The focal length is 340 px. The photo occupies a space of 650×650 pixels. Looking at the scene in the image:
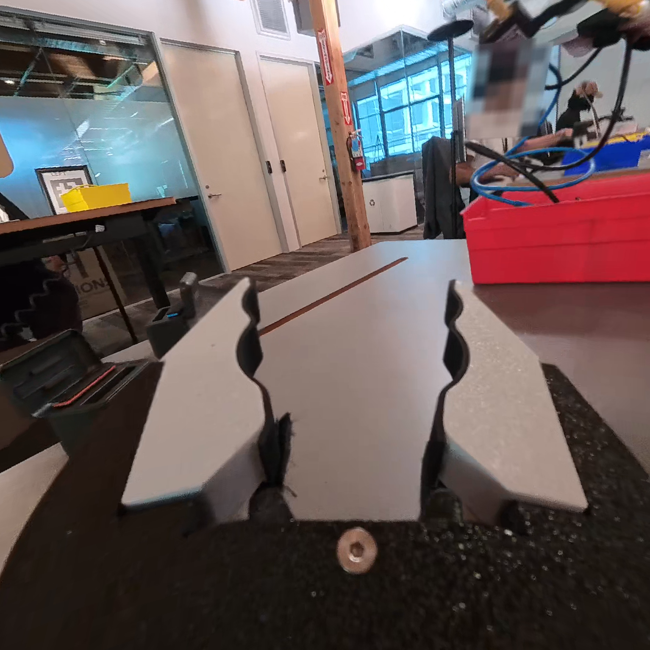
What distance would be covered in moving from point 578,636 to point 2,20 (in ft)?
14.306

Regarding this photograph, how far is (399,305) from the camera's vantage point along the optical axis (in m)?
0.456

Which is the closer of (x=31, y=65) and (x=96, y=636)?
(x=96, y=636)

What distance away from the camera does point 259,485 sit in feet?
0.254

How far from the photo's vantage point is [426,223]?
219.9cm

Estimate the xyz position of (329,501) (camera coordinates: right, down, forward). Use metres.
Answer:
(0.004, 0.101, 0.201)

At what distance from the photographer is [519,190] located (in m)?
0.503

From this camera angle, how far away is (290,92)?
4540mm

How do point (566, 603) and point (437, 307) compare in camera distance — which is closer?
point (566, 603)

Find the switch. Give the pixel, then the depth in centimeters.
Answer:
(505,23), 36.9 centimeters

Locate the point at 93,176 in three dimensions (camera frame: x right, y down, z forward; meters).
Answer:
(-2.080, -1.368, 3.265)

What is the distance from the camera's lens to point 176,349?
3.82 inches

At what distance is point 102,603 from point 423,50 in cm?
617.6

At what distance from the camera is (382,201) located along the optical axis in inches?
180.18

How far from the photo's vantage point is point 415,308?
0.437 metres

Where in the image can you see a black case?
[65,382]

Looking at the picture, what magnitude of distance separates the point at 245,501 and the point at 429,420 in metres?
0.195

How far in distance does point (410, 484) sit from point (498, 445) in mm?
149

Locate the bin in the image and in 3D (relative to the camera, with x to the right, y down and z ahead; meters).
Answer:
(606, 241), at (0.324, -0.096, 0.360)
